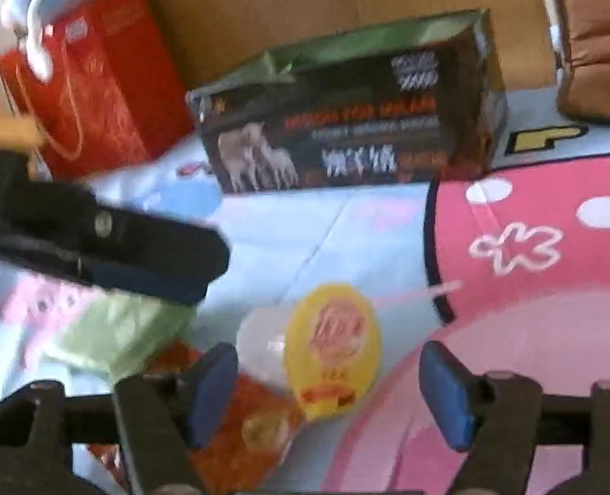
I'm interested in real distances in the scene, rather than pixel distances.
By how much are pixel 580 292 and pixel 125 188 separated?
43.8 centimetres

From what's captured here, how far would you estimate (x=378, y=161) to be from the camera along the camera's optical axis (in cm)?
30.9

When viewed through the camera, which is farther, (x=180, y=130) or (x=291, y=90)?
(x=180, y=130)

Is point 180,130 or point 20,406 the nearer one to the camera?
point 20,406

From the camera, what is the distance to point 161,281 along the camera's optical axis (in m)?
0.16

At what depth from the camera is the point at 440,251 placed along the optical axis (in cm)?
23.9

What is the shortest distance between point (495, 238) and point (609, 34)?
0.912ft

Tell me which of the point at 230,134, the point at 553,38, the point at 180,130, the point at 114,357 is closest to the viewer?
the point at 114,357

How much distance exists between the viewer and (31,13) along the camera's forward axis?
444 millimetres

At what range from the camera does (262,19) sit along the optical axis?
0.51 metres

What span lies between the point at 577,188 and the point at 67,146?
0.58 metres

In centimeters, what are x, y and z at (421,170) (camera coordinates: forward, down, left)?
(29.8, -4.6, -7.0)

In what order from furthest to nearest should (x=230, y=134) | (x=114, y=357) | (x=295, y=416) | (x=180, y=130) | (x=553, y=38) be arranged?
(x=180, y=130)
(x=553, y=38)
(x=230, y=134)
(x=114, y=357)
(x=295, y=416)

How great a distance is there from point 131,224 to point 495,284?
5.80 inches

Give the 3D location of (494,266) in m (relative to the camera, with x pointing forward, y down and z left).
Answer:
(0.216, 0.009, -0.084)

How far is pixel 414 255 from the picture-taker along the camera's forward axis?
9.59 inches

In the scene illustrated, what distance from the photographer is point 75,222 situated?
0.14 metres

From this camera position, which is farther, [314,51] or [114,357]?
[314,51]

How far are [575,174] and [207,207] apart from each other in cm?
26.0

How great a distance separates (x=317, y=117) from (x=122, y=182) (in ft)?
0.96

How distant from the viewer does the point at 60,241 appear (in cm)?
13.9

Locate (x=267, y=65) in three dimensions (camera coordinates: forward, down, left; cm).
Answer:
(43.0, -16.1, 3.4)

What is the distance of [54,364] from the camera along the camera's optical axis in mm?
270
